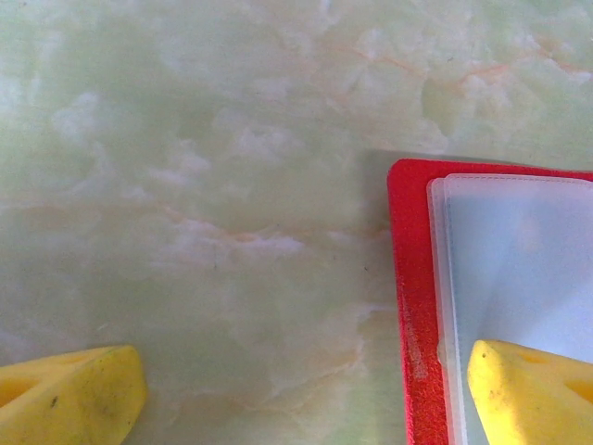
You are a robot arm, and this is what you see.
The 3D distance between point (499, 168) and point (208, 141) comes to 9.4 cm.
Looking through the camera, point (322, 302) is about 10.4 cm away.
Point (499, 168) is at a depth of 12.0 cm.
The distance from the camera to point (503, 126) is 12.7 cm.
The distance from the camera to point (282, 413) comes out to 9.7 cm.
As the crow flies, point (322, 302) to point (503, 126) is 9.0 cm.
